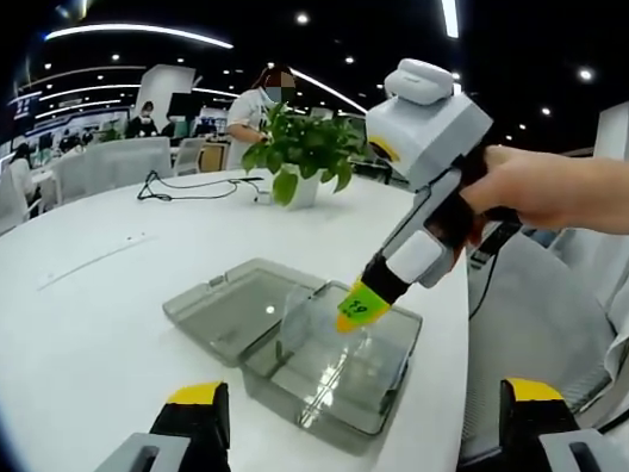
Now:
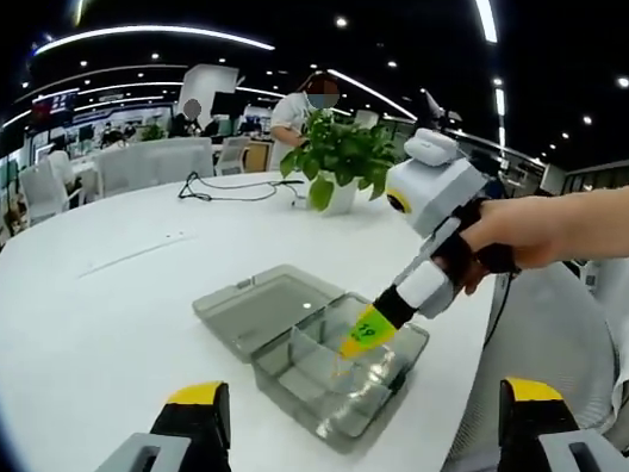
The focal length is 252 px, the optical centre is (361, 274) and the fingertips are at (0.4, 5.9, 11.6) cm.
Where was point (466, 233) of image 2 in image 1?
[468, 191]
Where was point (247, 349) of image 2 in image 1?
[232, 351]
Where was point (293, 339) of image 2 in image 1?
[282, 333]
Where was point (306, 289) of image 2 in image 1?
[283, 282]
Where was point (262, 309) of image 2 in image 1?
[239, 307]
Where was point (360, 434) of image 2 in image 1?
[375, 432]
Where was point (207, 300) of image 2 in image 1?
[179, 302]
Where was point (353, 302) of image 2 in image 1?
[336, 290]
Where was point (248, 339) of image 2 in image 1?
[231, 340]
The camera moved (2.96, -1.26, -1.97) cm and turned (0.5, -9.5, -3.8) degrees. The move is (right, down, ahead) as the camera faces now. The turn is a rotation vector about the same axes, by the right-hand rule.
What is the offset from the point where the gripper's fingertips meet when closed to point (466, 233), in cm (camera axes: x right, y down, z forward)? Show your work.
In image 1: (468, 191)
Lens distortion: noticeable, but triangulation still works here
Corrected for the turn = (468, 191) rotated by (-0.5, 9.5, 3.8) degrees = (527, 195)
Parallax in x = 527 - 466 = 61 px
Pixels from centre = 527 - 361 = 166 px
Depth = (focal length * move right - pixels from centre * move ahead) / parallax = (252 * 2.96 - 166 * (-1.97)) / 61 = (745.92 - (-327.02)) / 61 = 1072.94 / 61 = 17.6 cm
Right of the camera ≈ 7.9 cm
Down from the camera ≈ -3.1 cm
Offset = (right, down, depth) - fingertips = (7.9, -3.1, 17.6) - (0.4, 5.9, 11.6) = (7.5, -9.0, 6.0) cm
Between the fingers? no
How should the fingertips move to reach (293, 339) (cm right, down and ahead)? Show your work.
In image 1: (282, 333)
Lens distortion: small
Corrected for the turn = (282, 333) rotated by (-0.5, 9.5, 3.8) degrees = (322, 329)
Parallax in x = 322 - 293 = 29 px
Pixels from centre = 322 - 361 = -39 px
Depth = (focal length * move right - pixels from centre * move ahead) / parallax = (252 * 2.96 - (-39) * (-1.97)) / 29 = (745.92 - 76.83) / 29 = 669.09 / 29 = 23.1 cm
Right of the camera ≈ -6.6 cm
Down from the camera ≈ 6.2 cm
Offset = (right, down, depth) - fingertips = (-6.6, 6.2, 23.1) - (0.4, 5.9, 11.6) = (-7.0, 0.3, 11.5) cm
Between the fingers? no
